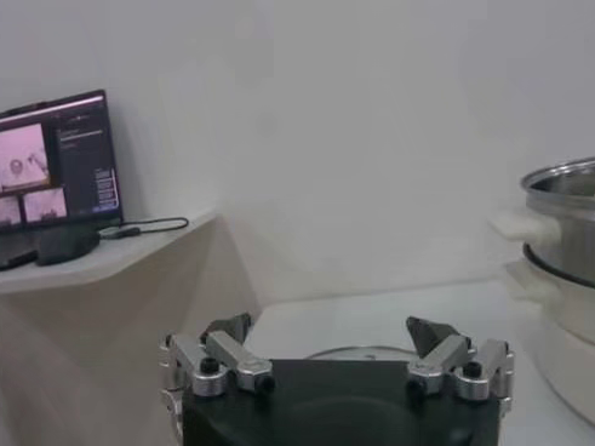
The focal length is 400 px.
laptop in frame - yes
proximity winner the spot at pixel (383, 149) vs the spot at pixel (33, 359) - the spot at pixel (383, 149)
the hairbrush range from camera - not visible
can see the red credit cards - no
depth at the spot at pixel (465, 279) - 71.1 centimeters
